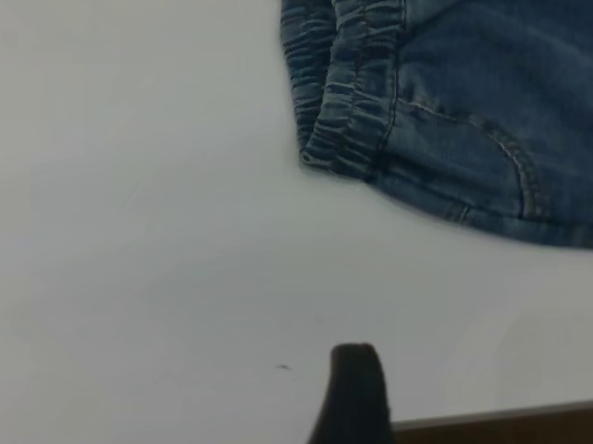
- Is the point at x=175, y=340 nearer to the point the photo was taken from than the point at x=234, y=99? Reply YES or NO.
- YES.
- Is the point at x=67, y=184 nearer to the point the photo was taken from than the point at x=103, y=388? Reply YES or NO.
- NO.
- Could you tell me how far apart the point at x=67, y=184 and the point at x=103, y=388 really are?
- 128 mm.
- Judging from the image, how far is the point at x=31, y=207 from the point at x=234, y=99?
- 135 mm.
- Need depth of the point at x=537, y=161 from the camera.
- 432 mm.
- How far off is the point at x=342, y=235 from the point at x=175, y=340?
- 106 mm.
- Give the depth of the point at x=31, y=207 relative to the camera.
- 441 mm.
